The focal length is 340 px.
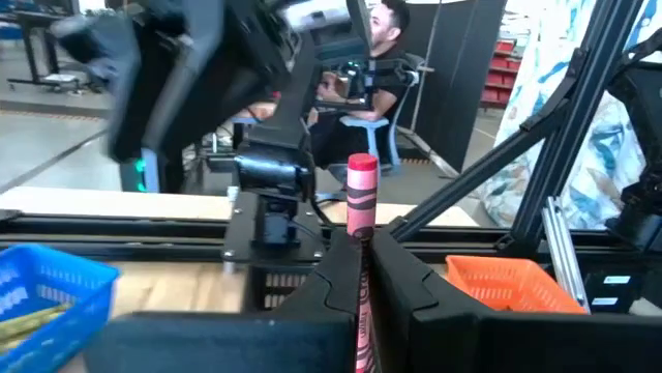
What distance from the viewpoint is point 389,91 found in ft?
5.145

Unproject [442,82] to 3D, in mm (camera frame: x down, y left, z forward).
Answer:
(-1172, -1197, 3670)

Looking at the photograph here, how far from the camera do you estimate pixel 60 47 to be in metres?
0.196

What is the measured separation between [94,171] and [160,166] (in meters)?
1.538

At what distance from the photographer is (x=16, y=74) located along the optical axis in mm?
4241

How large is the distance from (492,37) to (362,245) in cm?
381.5

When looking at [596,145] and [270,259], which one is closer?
[270,259]

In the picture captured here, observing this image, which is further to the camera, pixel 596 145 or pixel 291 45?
pixel 596 145

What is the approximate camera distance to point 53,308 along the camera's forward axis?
30.1 cm

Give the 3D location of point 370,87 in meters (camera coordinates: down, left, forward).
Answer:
(-0.451, -0.167, 1.487)

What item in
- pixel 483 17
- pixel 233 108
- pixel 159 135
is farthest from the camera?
pixel 483 17

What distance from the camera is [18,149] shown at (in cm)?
274.5

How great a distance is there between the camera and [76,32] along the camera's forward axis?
7.28 inches

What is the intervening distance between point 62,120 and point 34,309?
4.294 m

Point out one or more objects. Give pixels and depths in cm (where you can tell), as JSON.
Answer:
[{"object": "pink crayon", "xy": [361, 197], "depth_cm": 9.8}, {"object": "person", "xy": [378, 41]}]

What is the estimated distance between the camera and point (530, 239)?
1.557ft

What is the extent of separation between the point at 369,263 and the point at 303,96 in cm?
37.0

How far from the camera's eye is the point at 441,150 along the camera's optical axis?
12.222 ft
